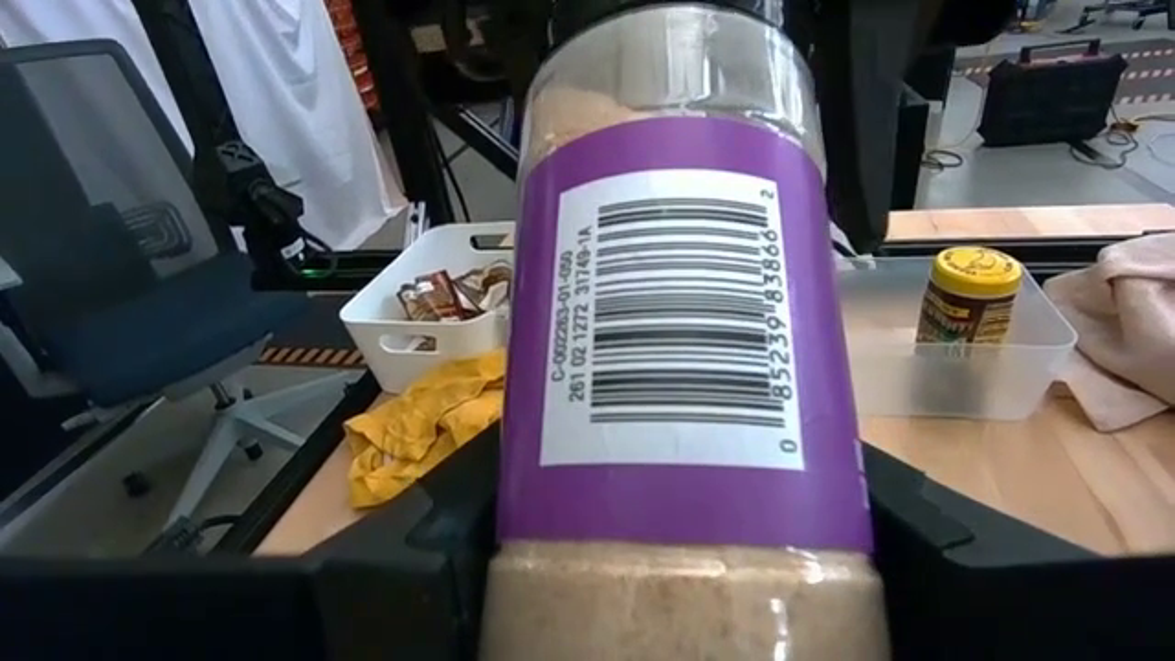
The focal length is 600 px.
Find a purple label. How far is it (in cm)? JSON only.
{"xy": [680, 437], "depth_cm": 5.4}
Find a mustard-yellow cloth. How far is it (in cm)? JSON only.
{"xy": [414, 430], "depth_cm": 41.7}
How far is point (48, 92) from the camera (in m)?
1.512
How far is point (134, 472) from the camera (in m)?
1.792
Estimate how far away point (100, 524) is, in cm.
162.3
